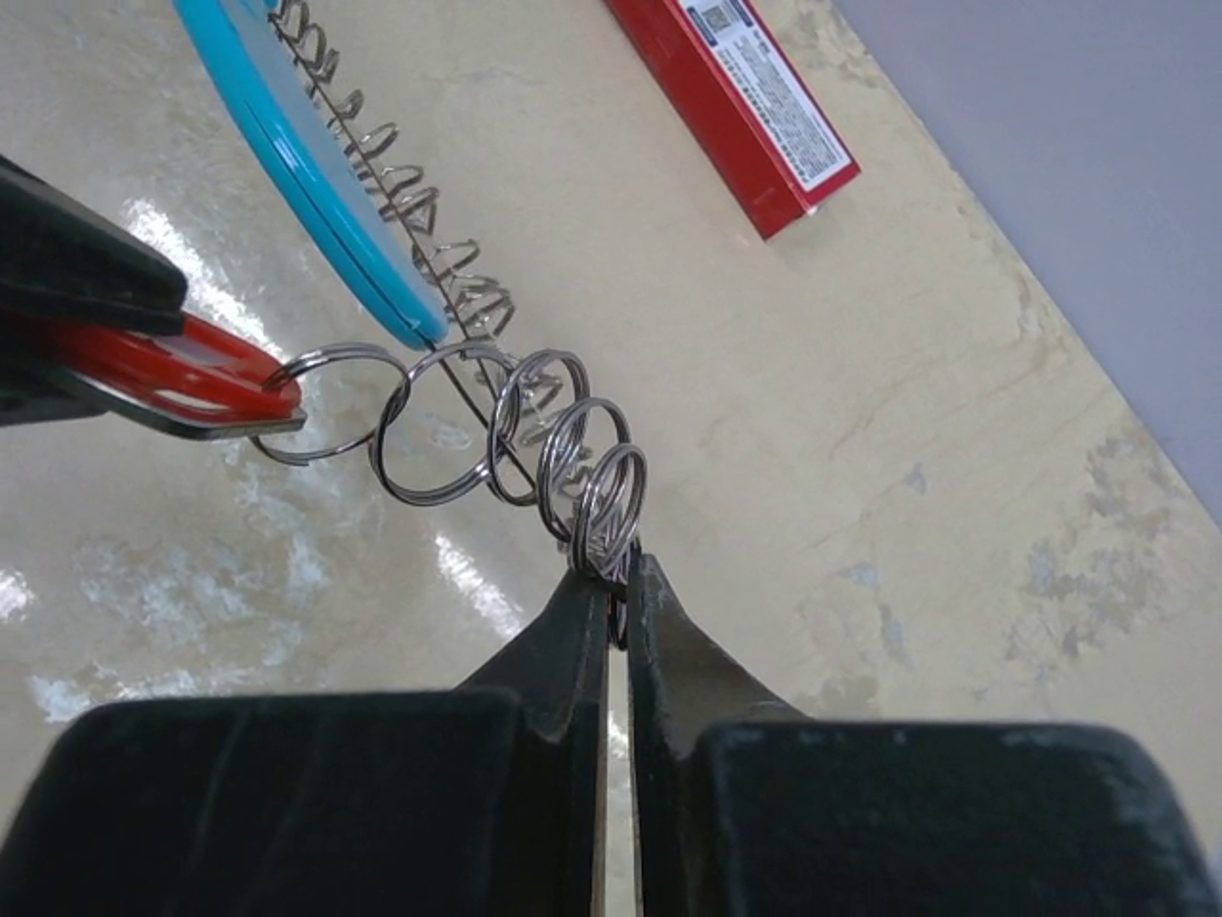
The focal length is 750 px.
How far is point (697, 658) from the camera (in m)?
0.09
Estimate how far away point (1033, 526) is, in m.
0.48
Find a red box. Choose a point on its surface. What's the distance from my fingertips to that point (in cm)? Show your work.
Where the fingertips would meet: at (619, 560), depth ≈ 14.9 cm
Red box: at (715, 58), depth ≈ 39.2 cm
Forward = object depth - fingertip depth = 39.2 - 14.9 = 24.3 cm
Right of the fingertips ≈ 4.8 cm
Down from the fingertips ≈ -23.4 cm
Straight-line distance = sqrt(forward^2 + right^2 + down^2) = sqrt(24.3^2 + 4.8^2 + (-23.4)^2) = 34.1 cm
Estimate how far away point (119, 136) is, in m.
0.33
